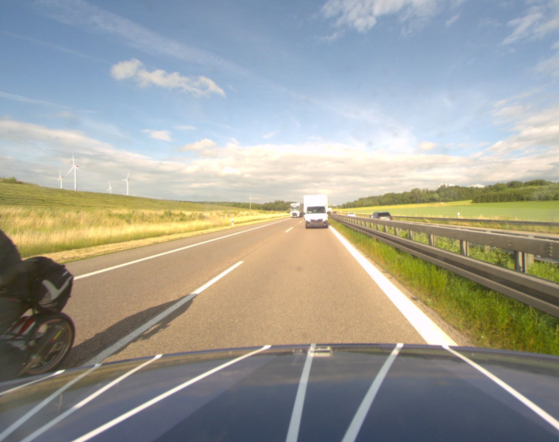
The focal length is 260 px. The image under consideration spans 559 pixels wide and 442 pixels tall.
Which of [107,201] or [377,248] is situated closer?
[377,248]

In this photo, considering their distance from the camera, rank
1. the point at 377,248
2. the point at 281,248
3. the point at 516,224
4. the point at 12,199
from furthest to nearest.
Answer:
the point at 12,199 → the point at 516,224 → the point at 281,248 → the point at 377,248

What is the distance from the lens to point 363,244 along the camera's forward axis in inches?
413

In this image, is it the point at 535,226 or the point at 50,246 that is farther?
the point at 535,226

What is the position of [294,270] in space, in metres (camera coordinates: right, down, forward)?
(0.47, 1.40, 7.40)

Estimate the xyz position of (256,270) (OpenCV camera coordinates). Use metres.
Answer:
(-0.59, 1.41, 7.54)

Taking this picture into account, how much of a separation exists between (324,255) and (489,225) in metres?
21.5

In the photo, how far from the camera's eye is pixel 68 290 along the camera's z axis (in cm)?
286

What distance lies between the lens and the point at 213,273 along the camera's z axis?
7.56 metres

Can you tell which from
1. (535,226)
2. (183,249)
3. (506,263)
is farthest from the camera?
(535,226)

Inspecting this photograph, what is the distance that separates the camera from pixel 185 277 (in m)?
7.37

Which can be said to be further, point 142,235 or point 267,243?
point 142,235

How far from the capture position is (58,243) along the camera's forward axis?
1495 cm

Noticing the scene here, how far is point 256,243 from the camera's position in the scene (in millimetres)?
14343

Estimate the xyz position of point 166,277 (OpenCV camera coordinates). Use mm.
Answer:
(-3003, 1522, 7570)

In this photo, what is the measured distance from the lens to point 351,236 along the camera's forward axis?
1396cm

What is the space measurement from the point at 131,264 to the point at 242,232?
13235mm

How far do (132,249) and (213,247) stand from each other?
4.22 m

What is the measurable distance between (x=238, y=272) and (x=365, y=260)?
4.03 metres

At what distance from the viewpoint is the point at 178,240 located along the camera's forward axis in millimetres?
18087

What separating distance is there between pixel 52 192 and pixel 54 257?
62.5 m

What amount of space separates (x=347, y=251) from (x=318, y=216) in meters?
12.9

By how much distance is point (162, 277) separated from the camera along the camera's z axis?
750 cm
